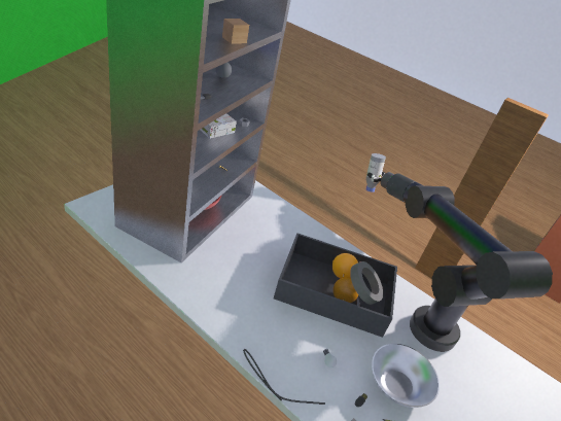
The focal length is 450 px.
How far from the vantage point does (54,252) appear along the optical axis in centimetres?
230.6

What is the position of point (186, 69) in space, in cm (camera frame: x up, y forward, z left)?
(28.6, 91.6, 19.0)

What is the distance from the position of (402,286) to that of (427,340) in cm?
20.5

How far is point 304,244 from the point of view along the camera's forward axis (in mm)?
1330

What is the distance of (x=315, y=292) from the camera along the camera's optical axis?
3.788 ft

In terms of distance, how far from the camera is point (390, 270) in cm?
129.8

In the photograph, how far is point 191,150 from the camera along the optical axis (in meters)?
1.02

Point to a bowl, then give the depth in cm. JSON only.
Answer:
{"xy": [405, 376], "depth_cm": 109.8}

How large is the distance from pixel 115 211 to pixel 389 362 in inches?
32.53

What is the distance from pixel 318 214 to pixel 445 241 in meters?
0.81

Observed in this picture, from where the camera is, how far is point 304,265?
4.352 feet

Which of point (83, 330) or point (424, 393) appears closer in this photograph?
point (424, 393)

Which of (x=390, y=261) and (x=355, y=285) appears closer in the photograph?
(x=355, y=285)

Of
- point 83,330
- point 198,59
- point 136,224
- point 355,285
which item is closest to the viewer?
point 198,59

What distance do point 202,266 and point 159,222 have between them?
0.17m

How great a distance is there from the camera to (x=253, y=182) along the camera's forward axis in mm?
1487

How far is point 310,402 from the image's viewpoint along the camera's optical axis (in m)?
1.00

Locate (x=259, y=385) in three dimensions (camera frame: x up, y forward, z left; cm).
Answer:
(-39.1, 102.1, 4.6)
